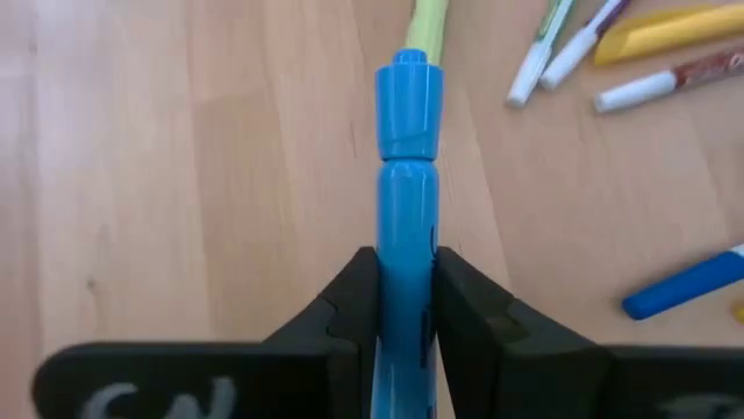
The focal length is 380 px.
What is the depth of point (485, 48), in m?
0.184
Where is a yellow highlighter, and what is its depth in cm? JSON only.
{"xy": [675, 28], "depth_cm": 16.4}
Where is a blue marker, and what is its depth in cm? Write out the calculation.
Location: (409, 80)
Edges: (378, 233), (436, 234)
Size in the image = sqrt((436 - 378)^2 + (234 - 233)^2) = 58 px
Actual size: about 1.5 cm
Depth = focal length * actual size / size in the image = 380 * 1.5 / 58 = 9.8 cm
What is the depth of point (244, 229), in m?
0.186
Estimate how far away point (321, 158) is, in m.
0.186
